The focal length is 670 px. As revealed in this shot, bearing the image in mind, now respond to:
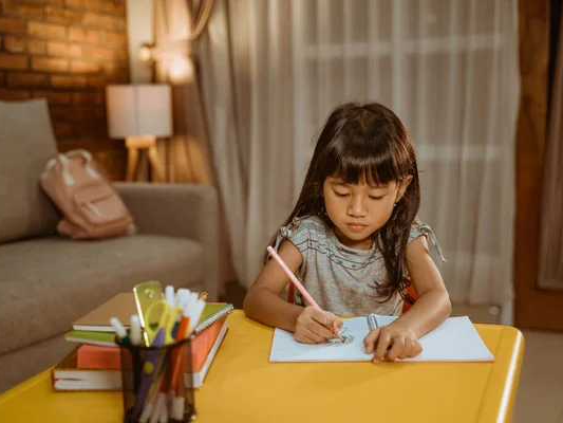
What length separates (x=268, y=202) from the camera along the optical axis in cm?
336

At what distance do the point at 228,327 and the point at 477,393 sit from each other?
47 centimetres

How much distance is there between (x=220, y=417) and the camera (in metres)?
0.83

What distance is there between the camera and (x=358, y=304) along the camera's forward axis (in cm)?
144

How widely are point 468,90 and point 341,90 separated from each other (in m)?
0.59

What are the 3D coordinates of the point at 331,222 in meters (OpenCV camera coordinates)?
(0.11, 0.02, 1.44)

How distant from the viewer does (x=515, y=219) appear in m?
2.85

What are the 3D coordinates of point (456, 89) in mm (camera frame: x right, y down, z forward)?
(752, -524, 2900)

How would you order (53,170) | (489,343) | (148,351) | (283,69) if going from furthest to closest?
(283,69)
(53,170)
(489,343)
(148,351)

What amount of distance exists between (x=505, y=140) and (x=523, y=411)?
3.86 ft

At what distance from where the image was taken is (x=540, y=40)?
2721mm

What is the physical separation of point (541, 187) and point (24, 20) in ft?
7.71

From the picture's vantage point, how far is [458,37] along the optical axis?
286 cm

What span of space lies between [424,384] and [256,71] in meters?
2.59

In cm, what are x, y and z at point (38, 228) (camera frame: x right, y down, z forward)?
(-93, 7, 255)

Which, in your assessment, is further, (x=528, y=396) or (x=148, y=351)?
(x=528, y=396)

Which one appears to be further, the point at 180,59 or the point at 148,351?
the point at 180,59

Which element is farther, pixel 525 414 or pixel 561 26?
pixel 561 26

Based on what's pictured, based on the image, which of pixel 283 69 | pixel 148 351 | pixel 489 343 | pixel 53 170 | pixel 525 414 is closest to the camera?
pixel 148 351

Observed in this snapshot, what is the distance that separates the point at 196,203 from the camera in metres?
2.66

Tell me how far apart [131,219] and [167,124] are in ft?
2.84

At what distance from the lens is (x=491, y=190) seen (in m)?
2.86

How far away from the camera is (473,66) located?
284 cm
